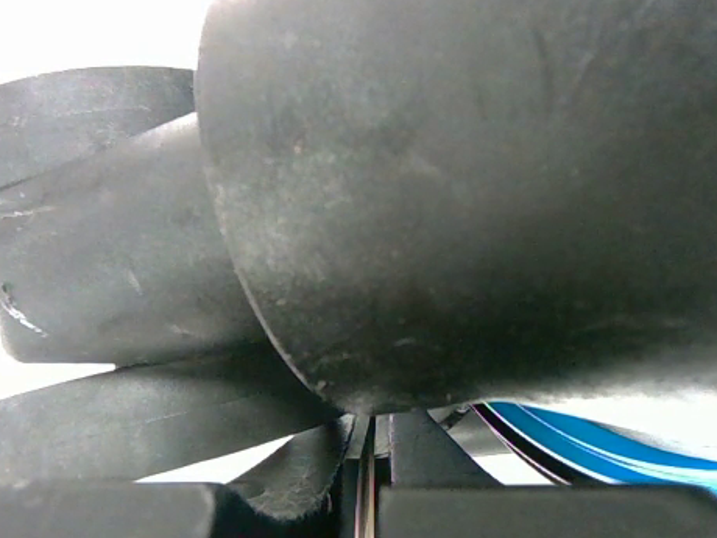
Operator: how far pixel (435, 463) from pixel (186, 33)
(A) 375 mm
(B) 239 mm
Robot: A
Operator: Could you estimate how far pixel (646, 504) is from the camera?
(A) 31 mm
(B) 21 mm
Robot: A
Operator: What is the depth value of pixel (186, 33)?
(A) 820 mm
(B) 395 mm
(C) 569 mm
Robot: B
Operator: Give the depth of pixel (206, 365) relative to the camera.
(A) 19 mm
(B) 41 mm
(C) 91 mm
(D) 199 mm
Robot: C
